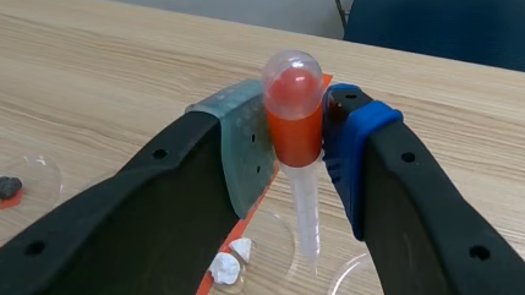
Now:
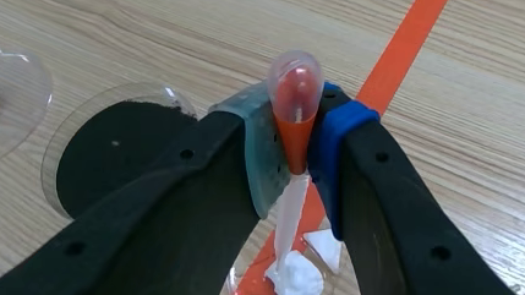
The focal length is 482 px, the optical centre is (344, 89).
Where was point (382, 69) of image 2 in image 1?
hidden
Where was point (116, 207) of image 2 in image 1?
on the gripper
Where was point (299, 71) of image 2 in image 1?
moved
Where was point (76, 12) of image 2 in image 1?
[75, 129]
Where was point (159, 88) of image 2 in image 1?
hidden
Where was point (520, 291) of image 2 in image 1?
[354, 260]
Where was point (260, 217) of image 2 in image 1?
on the gripper
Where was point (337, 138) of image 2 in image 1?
on the gripper
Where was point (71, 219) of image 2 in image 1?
hidden
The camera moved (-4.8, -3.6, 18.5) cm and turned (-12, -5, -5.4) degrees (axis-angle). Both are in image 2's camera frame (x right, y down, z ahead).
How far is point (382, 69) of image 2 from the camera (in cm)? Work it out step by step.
Match in image 1: hidden, so can't triangulate
Depth ≈ 29.6 cm
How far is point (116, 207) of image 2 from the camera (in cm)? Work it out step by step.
Match in image 1: it moves with the camera, so can't triangulate
Depth ≈ 7.1 cm
